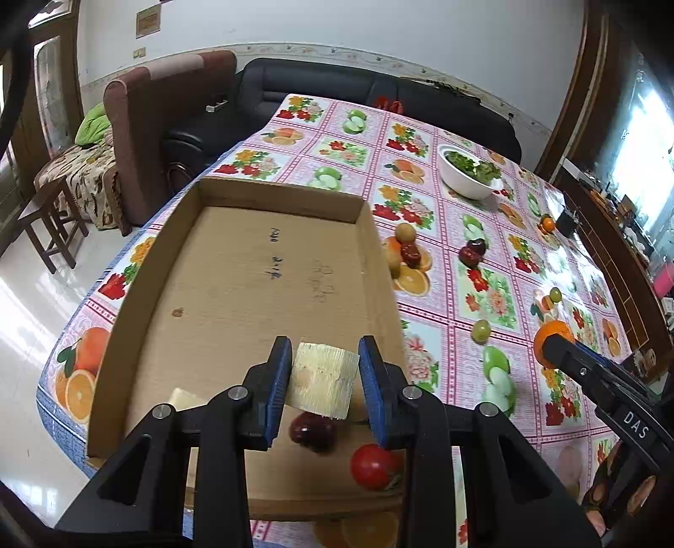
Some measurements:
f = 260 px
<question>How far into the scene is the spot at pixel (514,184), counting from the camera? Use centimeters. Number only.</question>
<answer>50.2</answer>
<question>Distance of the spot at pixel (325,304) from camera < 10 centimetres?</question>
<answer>no</answer>
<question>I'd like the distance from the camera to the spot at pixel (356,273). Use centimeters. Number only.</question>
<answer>26.2</answer>
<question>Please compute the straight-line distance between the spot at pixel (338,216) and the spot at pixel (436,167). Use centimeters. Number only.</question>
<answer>31.8</answer>
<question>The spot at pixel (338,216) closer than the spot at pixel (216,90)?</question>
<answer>yes</answer>
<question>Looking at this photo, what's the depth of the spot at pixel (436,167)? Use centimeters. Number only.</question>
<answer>47.6</answer>
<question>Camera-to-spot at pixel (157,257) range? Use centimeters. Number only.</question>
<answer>20.0</answer>
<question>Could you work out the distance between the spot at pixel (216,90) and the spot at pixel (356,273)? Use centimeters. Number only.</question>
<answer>168.2</answer>
